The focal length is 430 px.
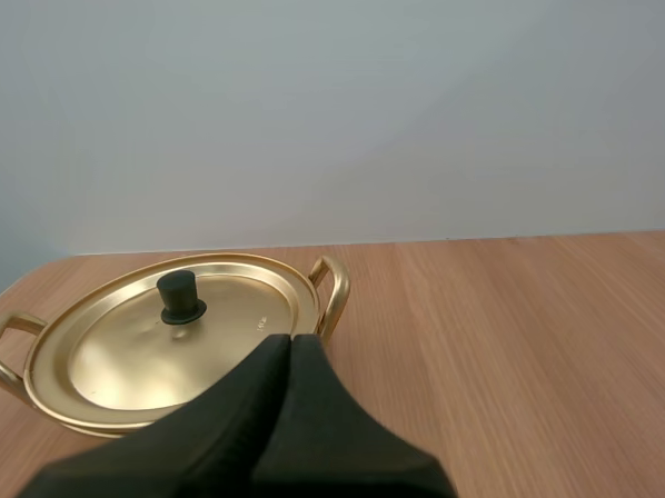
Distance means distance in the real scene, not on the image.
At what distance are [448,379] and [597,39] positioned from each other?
34.9 cm

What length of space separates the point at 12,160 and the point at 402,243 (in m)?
0.429

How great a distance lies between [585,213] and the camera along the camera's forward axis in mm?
486

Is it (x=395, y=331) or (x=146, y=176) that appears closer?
(x=395, y=331)

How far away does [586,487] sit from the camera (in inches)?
9.24

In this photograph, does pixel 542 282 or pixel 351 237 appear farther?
pixel 351 237

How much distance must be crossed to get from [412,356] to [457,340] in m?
0.042

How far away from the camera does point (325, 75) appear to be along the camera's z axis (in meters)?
0.414

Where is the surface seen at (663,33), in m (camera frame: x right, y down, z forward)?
(0.312, -0.203, 0.397)

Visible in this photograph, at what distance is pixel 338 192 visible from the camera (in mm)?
475

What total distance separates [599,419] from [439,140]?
28.8cm

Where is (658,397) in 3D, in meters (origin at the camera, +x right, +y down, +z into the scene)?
(0.220, 0.100, 0.285)

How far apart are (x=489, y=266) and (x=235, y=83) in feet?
1.029

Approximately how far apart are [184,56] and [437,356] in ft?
1.156

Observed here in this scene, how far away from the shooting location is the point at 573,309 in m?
0.374

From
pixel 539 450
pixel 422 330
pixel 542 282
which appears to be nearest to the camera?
pixel 539 450

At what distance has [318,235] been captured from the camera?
0.500 metres

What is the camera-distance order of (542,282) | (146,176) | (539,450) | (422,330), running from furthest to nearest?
(146,176), (542,282), (422,330), (539,450)

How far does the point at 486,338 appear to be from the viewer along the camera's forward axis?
1.139 feet

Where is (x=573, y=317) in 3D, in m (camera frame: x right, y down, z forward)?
(0.206, 0.059, 0.364)

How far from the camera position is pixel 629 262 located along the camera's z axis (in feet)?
1.429

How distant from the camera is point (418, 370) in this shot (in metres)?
0.320

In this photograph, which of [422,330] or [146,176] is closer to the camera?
[422,330]
